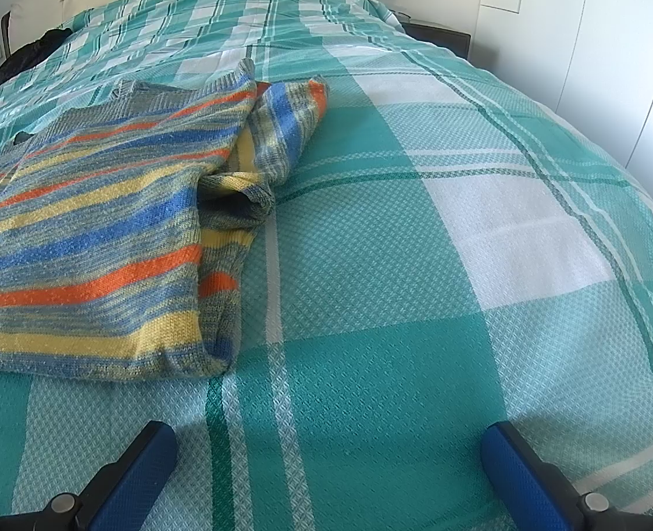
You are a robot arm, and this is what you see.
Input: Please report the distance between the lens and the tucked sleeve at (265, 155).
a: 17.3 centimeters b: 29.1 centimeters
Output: a
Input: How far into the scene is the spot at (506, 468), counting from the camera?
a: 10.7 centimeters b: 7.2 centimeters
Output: b
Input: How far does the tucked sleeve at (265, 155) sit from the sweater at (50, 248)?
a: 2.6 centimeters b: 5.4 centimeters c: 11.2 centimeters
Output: c
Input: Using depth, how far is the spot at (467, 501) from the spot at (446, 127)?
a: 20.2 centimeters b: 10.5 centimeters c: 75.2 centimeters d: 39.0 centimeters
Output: a
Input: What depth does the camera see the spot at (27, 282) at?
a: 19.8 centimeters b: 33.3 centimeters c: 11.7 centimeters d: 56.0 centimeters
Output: c
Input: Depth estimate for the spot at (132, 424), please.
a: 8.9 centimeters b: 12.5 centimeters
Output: a
